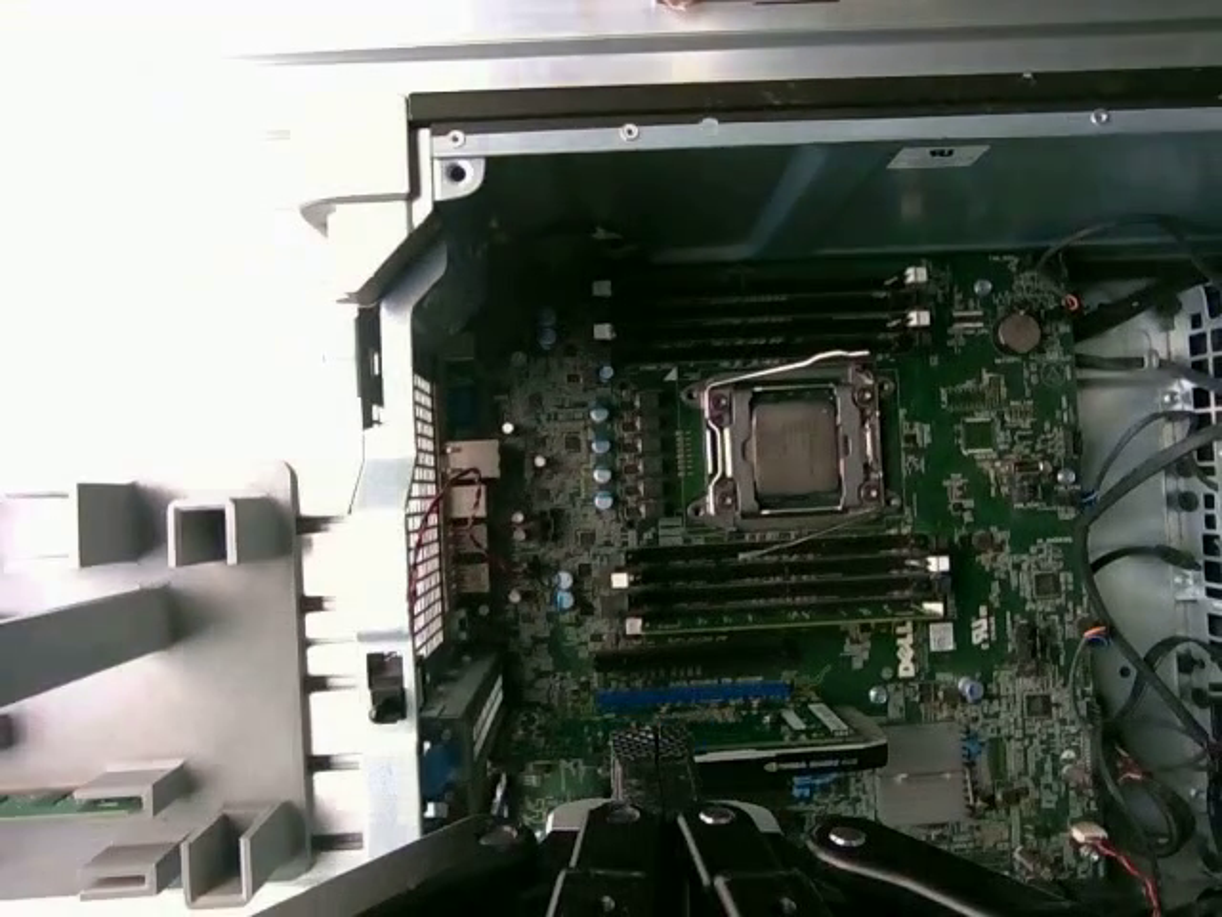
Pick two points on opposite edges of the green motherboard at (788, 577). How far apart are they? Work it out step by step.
Actual span ≈ 29.4 cm
Edges: (463, 595), (1071, 563)
Apparent span = sqrt((1071 - 463)^2 + (595 - 563)^2) = 609 px
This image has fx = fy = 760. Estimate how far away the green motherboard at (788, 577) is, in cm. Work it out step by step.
Distance from the camera = focal length * actual span / apparent span = 760 * 29.4 / 609 = 36.7 cm
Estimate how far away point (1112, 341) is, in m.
0.39
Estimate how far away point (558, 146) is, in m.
0.22
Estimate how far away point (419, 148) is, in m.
0.21
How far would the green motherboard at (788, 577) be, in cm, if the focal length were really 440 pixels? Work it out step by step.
Distance from the camera = focal length * actual span / apparent span = 440 * 29.4 / 609 = 21.2 cm
